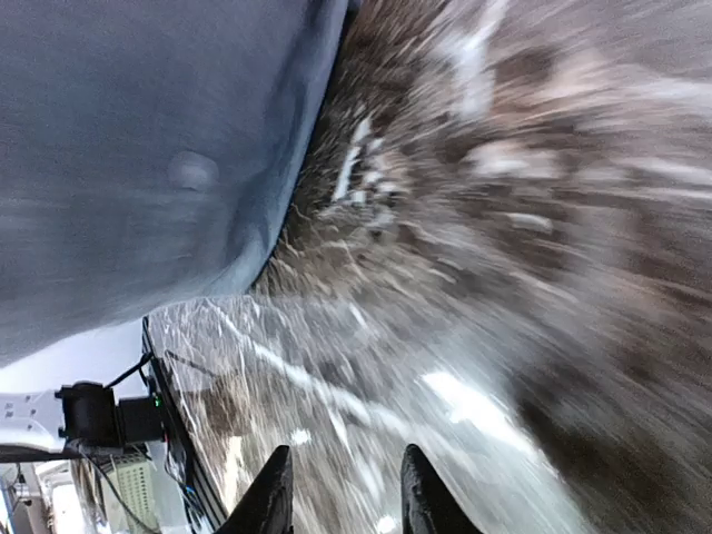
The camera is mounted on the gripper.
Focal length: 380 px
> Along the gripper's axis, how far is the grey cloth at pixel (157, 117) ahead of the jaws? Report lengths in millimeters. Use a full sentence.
The remaining forward travel before the fingers are even with the grey cloth at pixel (157, 117) is 88 millimeters.
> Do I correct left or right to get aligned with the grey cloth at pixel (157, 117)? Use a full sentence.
The side of the gripper that the grey cloth at pixel (157, 117) is on is the left.
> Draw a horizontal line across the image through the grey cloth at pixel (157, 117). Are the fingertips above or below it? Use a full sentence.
The fingertips appear below the grey cloth at pixel (157, 117) in the image.
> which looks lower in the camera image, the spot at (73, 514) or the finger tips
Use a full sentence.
The spot at (73, 514) is lower in the camera image.
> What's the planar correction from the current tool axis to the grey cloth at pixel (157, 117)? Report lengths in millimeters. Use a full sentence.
Aligning the claw with the grey cloth at pixel (157, 117) in the gripper's own frame takes 79 millimeters to the left and 85 millimeters up.
